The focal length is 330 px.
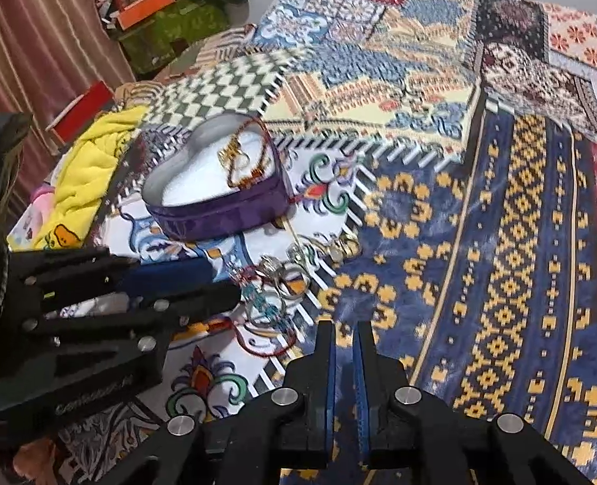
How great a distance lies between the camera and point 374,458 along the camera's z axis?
6.3 cm

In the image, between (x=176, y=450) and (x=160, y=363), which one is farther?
(x=160, y=363)

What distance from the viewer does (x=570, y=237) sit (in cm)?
14.2

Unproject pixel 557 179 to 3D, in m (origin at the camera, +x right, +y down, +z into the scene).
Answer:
(0.160, -0.041, 0.156)

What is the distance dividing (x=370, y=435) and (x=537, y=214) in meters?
0.17

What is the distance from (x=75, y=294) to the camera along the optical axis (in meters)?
0.14

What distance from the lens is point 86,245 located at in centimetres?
28.8

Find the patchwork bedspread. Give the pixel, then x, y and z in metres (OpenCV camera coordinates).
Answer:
(508, 229), at (0.120, -0.008, 0.163)

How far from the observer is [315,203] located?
0.22m

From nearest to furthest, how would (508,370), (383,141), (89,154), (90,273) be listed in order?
1. (508,370)
2. (90,273)
3. (383,141)
4. (89,154)

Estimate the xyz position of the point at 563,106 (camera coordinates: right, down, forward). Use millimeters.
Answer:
(366, -200, 323)

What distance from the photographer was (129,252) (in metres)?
0.22

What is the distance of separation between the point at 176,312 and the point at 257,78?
0.25 m

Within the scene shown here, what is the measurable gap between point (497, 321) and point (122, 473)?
0.17 meters

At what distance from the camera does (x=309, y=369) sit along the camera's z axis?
0.09 m

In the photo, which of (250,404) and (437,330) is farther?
(437,330)

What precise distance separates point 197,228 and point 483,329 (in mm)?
176

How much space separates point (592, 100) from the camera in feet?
1.06
